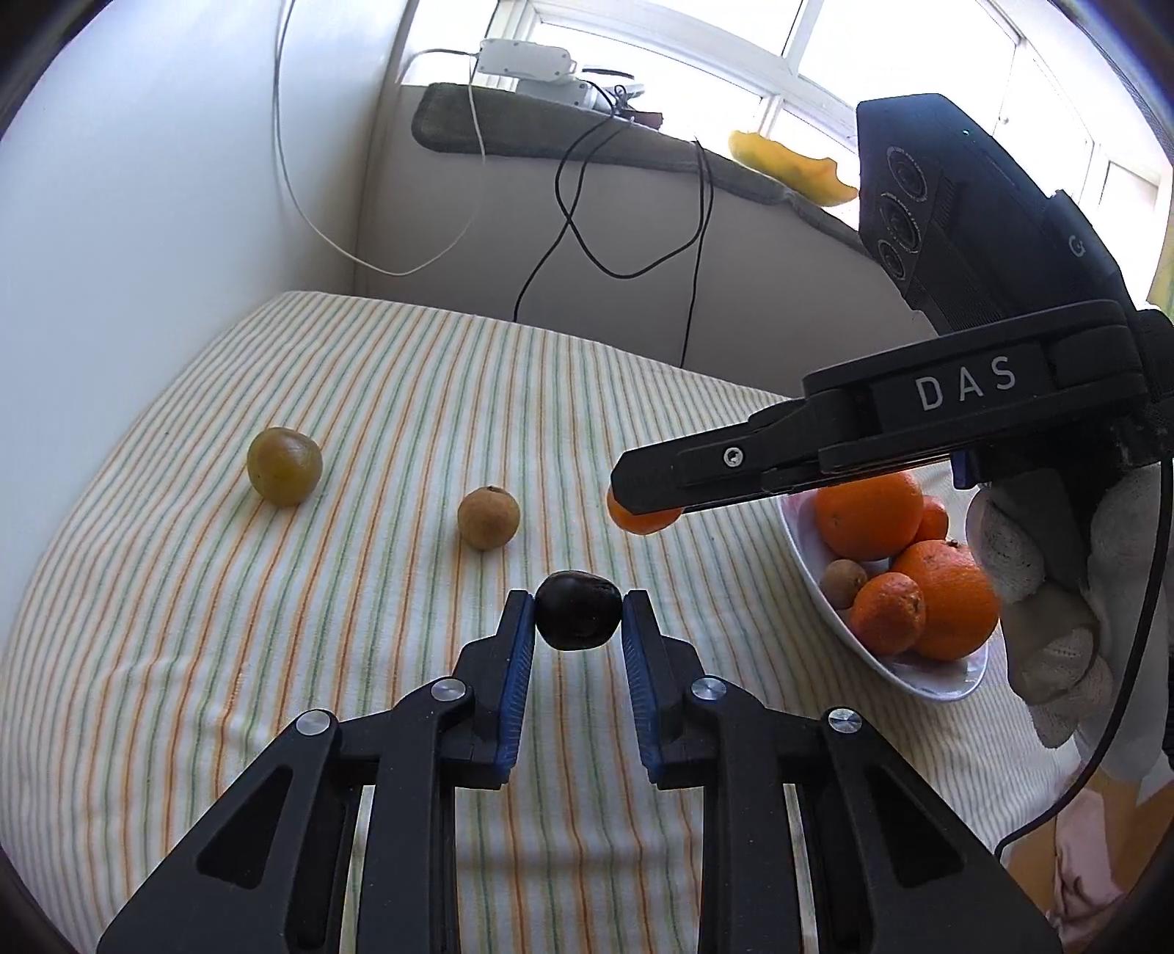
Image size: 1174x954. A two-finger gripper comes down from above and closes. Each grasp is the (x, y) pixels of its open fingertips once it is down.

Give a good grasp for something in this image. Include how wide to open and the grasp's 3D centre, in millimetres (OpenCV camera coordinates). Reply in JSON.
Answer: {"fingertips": [[222, 470], [357, 465]], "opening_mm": 66, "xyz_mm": [-126, -9, 165]}

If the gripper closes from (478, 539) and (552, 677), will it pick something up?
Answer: No

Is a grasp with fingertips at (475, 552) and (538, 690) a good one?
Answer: No

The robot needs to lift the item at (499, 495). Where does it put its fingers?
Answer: [[432, 514], [544, 536]]

